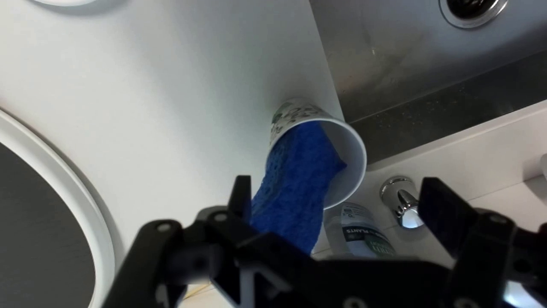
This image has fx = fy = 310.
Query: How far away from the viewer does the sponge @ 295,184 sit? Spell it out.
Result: ten inches
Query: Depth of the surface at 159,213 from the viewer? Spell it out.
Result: sixteen inches
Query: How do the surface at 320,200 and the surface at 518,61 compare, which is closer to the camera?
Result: the surface at 320,200
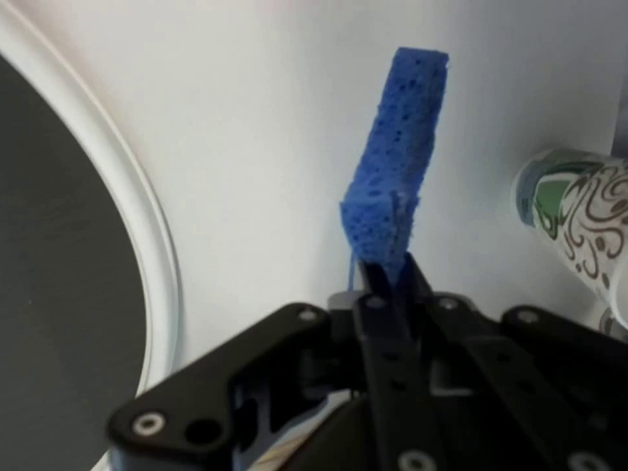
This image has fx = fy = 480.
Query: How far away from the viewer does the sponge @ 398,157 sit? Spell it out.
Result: six inches
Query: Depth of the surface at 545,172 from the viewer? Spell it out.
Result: twelve inches
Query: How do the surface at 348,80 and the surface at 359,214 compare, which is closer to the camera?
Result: the surface at 359,214
